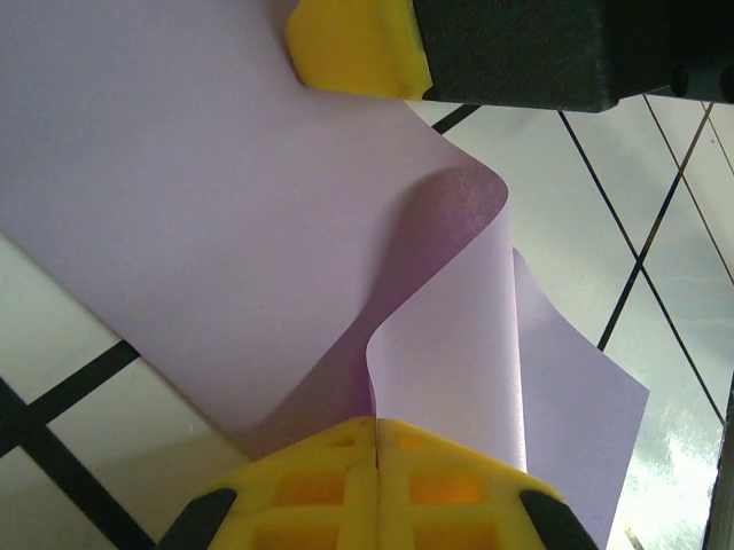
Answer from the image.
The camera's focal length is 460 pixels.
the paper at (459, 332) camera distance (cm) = 11.9
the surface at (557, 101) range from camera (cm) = 8.4
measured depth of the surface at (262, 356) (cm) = 9.0
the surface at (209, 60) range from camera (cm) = 9.7
